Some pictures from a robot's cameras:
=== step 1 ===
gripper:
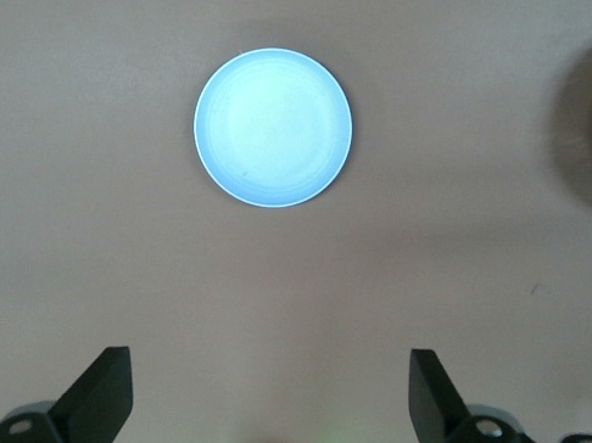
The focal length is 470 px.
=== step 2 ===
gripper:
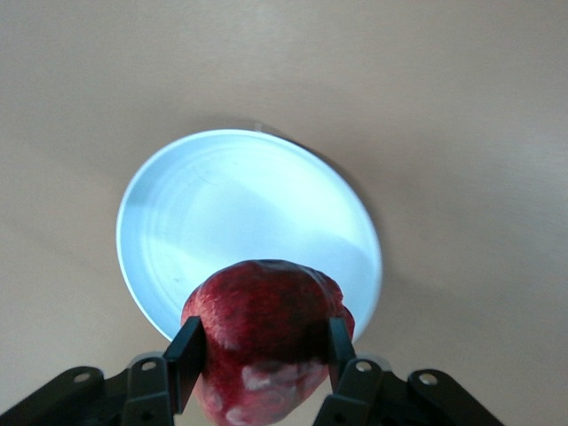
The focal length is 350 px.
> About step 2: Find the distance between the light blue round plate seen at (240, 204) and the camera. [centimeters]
25.4
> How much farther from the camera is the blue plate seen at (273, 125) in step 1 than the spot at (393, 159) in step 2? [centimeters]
37.6
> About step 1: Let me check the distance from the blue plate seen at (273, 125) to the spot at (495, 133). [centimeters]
28.6
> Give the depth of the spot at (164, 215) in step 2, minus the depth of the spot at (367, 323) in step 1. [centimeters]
-40.3
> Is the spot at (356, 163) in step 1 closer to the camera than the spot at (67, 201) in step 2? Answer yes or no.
no
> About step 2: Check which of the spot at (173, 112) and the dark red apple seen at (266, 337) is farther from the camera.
spot at (173, 112)
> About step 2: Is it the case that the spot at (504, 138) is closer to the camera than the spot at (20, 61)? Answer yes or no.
yes
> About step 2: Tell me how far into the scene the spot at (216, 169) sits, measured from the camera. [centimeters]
24.3
